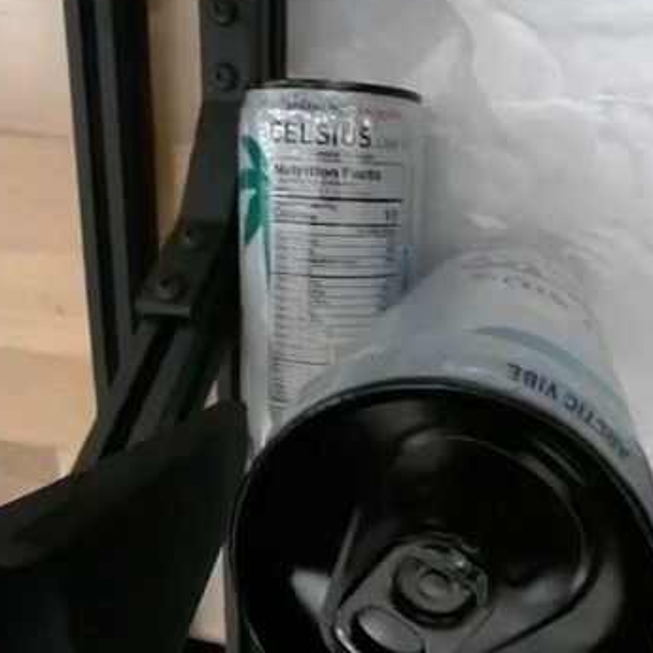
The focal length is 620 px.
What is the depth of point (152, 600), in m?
0.08
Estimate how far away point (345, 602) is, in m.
0.08
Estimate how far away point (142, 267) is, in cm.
23.9
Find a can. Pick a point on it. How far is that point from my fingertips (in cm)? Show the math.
Where the fingertips would meet: at (463, 425), depth ≈ 11.0 cm
Can: at (332, 133), depth ≈ 16.9 cm
Ahead = object depth − fingertip depth = 16.9 − 11.0 = 5.9 cm
Right of the fingertips ≈ -3.1 cm
Down from the fingertips ≈ -7.0 cm
Distance = √(ahead² + right² + down²) = √(5.9² + (-3.1)² + (-7.0)²) = 9.7 cm
